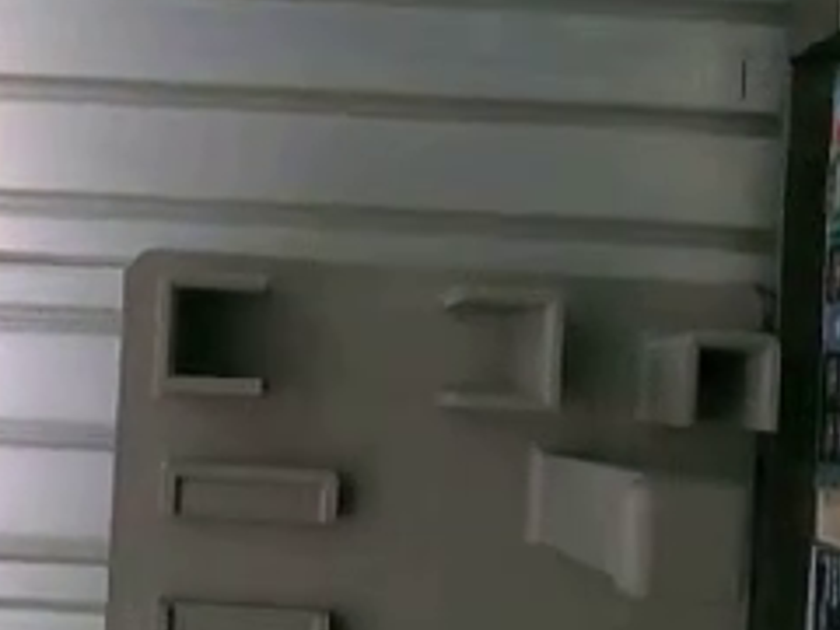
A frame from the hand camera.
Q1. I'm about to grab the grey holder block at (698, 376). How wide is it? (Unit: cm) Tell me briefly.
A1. Maybe 4.3 cm.

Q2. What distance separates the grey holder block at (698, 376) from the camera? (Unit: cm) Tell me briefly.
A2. Looks like 45.6 cm.

